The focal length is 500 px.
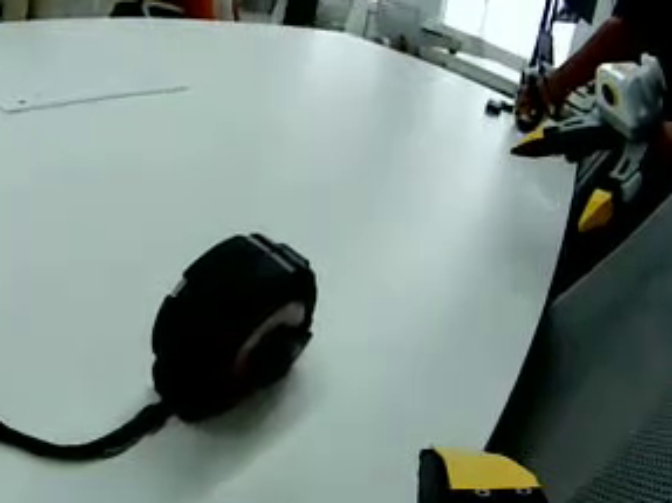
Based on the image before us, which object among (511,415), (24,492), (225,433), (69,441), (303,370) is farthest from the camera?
(511,415)

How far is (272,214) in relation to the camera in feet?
1.432

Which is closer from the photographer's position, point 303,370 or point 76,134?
point 303,370

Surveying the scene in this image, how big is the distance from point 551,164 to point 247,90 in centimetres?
61.1

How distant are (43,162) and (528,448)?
0.474 m

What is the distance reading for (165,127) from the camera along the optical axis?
538 millimetres

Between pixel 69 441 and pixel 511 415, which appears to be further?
pixel 511 415

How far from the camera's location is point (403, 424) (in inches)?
11.13

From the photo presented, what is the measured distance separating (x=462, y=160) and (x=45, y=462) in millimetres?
689

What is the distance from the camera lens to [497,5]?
5.385m

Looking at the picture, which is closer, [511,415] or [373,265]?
[511,415]

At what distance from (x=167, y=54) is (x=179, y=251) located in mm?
643

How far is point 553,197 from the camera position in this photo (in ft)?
2.451

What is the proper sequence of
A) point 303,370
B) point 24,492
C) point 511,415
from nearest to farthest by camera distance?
1. point 24,492
2. point 303,370
3. point 511,415

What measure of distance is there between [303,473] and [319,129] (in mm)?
513

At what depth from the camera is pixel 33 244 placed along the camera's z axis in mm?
302

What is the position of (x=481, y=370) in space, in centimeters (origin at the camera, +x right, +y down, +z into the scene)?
(11.0, 8.4, 34.5)

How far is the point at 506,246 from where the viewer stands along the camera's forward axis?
53.0 centimetres

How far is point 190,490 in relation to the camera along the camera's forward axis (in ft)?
0.673

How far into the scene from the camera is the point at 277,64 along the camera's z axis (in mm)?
959

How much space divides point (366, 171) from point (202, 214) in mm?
246

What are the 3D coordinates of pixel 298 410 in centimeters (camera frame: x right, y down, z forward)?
(-1.7, 8.8, 26.8)

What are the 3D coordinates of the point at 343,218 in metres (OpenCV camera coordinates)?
(0.007, -0.030, 0.469)
